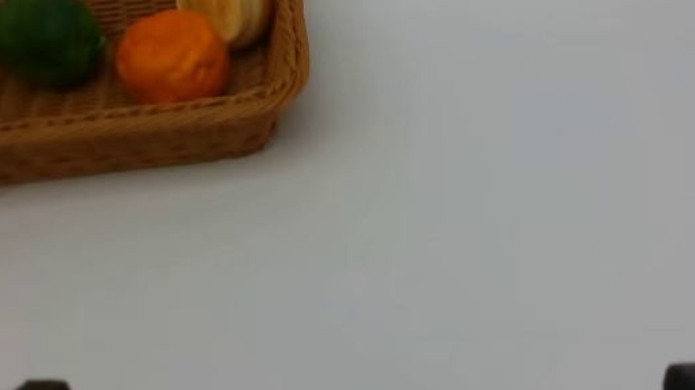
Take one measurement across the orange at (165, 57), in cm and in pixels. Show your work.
Physical span ~ 7.4 cm
Edge pixels: (118, 65), (226, 47)
Span in pixels = sqrt((226 - 118)**2 + (65 - 47)**2) = 109 px
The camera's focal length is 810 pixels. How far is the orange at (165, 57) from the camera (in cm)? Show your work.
Depth = focal length * physical span / span in pixels = 810 * 7.4 / 109 = 55.0 cm
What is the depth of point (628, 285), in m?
0.450
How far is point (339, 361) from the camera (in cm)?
43.0
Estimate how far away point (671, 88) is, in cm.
56.6
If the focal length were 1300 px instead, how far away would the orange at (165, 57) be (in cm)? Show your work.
Depth = focal length * physical span / span in pixels = 1300 * 7.4 / 109 = 88.3 cm
